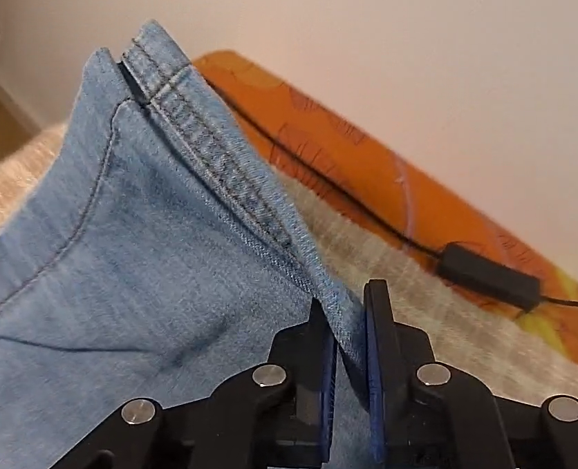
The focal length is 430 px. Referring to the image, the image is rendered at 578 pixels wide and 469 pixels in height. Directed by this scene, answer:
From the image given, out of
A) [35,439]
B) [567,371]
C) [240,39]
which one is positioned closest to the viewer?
[35,439]

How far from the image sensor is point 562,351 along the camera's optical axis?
0.22 m

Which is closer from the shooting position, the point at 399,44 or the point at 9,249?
the point at 9,249

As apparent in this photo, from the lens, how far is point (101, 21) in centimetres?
36.2

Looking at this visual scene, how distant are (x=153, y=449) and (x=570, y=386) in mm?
246

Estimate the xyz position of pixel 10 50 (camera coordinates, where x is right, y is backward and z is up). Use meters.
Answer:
(-0.436, -0.501, 0.255)

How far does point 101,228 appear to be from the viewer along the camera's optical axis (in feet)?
0.48

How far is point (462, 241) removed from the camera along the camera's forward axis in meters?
0.26

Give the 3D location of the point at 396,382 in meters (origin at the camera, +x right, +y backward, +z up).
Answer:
(0.020, -0.078, -0.029)

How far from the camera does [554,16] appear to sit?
17.2 centimetres

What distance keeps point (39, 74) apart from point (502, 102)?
56.4 cm

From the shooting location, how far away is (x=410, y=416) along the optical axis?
0.07 metres

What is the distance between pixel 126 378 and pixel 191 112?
0.09m

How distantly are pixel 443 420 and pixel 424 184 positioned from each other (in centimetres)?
23.0

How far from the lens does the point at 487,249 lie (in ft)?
0.86

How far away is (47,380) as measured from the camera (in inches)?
4.79

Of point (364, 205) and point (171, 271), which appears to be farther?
point (364, 205)

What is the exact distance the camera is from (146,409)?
2.77 inches

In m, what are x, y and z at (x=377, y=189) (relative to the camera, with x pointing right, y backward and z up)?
(0.055, -0.259, 0.028)

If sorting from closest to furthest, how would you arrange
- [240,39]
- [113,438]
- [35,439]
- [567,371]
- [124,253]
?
1. [113,438]
2. [35,439]
3. [124,253]
4. [567,371]
5. [240,39]

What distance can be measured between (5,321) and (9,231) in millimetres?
40

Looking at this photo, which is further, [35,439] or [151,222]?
[151,222]

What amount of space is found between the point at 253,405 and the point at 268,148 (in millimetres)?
194
